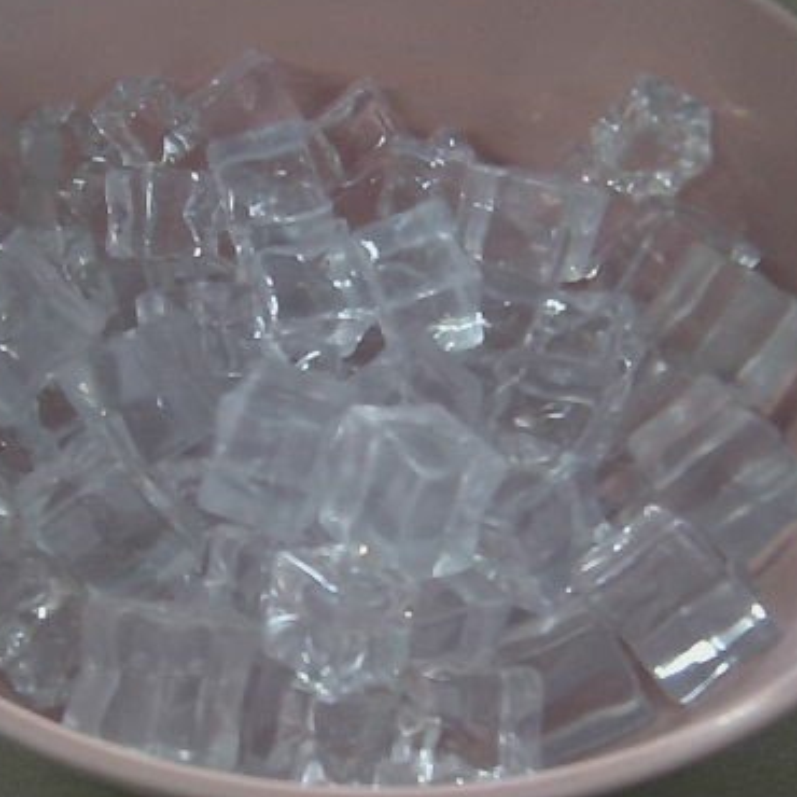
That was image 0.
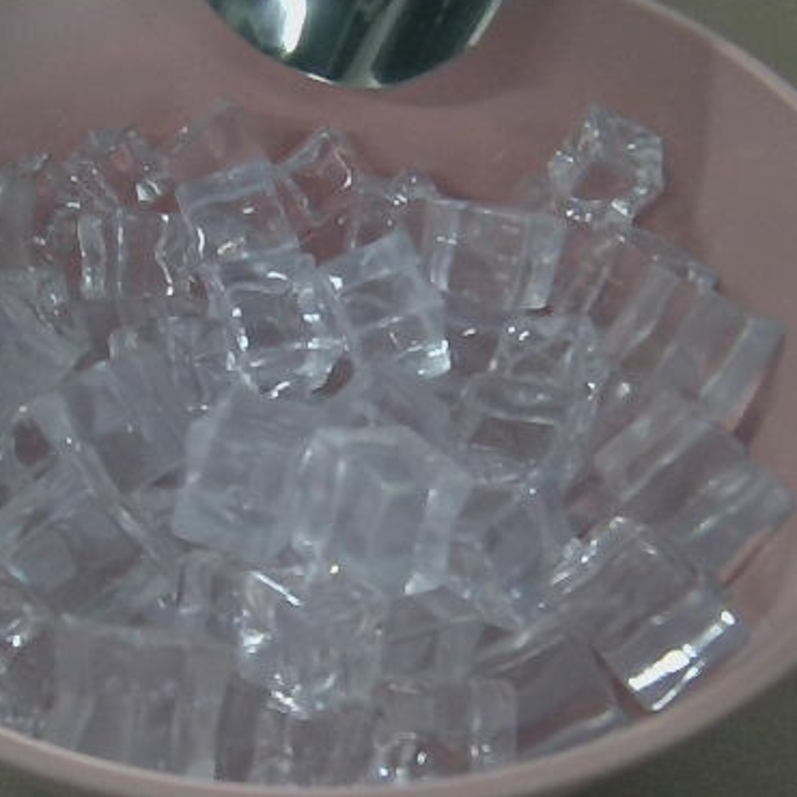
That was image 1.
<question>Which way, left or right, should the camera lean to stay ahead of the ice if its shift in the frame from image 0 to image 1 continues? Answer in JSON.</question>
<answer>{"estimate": "left"}</answer>
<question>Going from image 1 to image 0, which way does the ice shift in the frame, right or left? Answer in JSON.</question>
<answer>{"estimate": "right"}</answer>
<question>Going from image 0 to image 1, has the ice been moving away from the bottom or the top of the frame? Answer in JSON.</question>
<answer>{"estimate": "the bottom"}</answer>
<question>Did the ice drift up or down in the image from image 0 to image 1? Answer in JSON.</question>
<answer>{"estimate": "up"}</answer>
